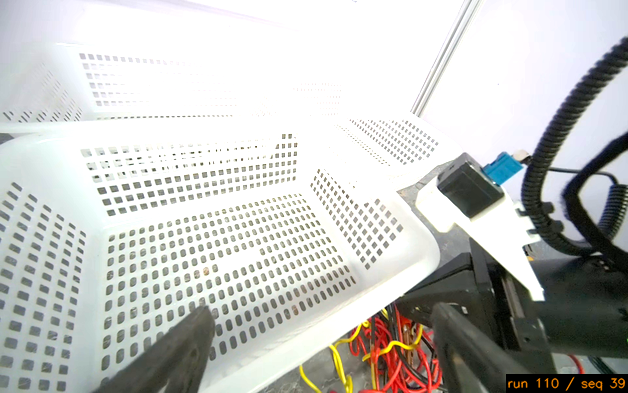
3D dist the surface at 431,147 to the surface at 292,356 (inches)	18.2
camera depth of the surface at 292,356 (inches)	5.2
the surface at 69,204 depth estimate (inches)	8.8
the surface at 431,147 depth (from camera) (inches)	18.5
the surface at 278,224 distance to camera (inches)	13.0
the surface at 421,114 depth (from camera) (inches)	31.7
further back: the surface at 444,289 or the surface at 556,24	surface at 556,24
